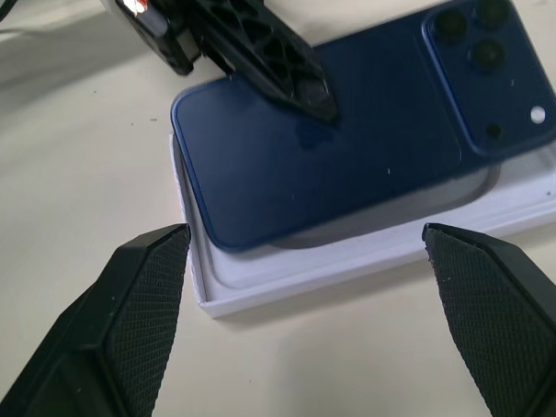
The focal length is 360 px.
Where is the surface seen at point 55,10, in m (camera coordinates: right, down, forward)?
(-0.163, -0.145, 0.262)

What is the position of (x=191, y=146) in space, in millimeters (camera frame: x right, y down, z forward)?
(-38, -27, 158)

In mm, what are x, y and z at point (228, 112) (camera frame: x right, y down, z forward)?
(-22, -42, 158)

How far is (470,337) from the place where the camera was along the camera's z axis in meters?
0.077

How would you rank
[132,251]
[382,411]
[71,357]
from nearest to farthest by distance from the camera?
[71,357], [132,251], [382,411]

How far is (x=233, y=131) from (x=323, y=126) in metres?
0.038

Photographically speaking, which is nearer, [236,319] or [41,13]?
[236,319]

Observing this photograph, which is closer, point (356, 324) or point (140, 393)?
point (140, 393)

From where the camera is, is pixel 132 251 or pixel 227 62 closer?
pixel 132 251

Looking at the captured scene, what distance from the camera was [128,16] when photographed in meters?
0.153

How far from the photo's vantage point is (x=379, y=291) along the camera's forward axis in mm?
145

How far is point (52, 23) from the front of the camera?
255 mm

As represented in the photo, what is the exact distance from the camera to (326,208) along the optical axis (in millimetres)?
148

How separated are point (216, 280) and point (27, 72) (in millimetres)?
198

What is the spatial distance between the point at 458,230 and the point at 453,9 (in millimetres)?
115

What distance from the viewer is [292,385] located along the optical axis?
13.6 centimetres

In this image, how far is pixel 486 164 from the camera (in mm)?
150

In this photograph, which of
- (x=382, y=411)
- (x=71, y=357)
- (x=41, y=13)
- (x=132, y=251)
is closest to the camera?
(x=71, y=357)

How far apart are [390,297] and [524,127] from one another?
3.56 inches

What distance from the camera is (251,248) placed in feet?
0.496

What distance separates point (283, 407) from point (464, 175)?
0.117 metres

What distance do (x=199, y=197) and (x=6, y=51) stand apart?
0.664ft

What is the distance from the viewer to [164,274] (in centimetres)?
8.0
